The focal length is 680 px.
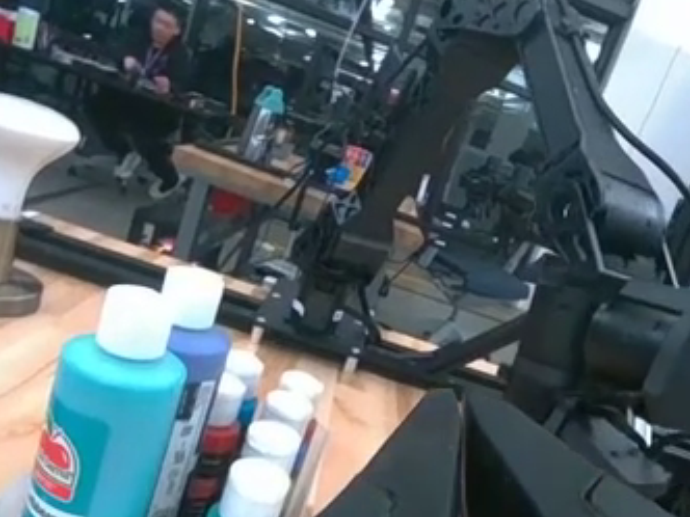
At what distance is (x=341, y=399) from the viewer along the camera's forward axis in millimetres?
658

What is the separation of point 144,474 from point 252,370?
0.407ft

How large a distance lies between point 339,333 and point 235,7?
134.45 inches

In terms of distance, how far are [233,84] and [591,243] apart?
3635 mm

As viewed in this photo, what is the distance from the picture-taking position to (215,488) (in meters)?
0.381

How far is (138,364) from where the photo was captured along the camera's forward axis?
0.277m

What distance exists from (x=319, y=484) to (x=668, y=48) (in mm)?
4177

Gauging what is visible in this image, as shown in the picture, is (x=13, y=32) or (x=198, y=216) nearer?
(x=198, y=216)

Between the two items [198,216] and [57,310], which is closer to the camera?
[57,310]

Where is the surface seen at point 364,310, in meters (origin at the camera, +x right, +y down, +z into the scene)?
(0.024, 0.060, 0.771)

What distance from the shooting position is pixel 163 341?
0.286 meters

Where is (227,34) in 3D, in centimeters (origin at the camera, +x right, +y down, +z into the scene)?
(-62.8, -121.7, 381.3)

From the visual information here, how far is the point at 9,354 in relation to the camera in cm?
54.5

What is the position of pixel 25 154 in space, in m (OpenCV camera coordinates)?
(-0.262, -0.085, 0.586)

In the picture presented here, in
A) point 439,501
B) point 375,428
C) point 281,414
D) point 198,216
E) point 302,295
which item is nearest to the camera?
point 439,501

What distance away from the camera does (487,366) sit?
0.822 meters

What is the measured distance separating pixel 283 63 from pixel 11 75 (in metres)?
1.427

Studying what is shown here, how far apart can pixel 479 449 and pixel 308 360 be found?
653 mm

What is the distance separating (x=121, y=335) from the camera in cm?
27.2

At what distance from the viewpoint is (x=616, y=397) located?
0.372 meters

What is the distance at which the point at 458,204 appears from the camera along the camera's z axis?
2.572 meters

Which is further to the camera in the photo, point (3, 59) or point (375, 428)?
point (3, 59)

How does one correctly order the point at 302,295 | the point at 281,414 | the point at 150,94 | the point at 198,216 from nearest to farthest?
the point at 281,414, the point at 302,295, the point at 198,216, the point at 150,94
